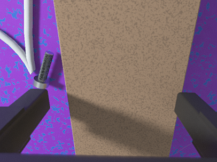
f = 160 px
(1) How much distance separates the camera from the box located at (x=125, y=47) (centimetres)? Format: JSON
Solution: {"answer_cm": 10.5}
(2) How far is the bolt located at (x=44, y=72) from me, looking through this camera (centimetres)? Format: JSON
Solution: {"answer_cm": 15.3}
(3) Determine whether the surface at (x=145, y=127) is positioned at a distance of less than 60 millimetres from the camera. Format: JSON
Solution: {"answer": false}
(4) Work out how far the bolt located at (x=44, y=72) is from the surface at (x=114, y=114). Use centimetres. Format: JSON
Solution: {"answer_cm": 7.8}
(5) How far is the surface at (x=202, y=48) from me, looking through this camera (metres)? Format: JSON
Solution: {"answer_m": 0.148}
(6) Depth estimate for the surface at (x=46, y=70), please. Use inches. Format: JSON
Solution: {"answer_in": 6.0}
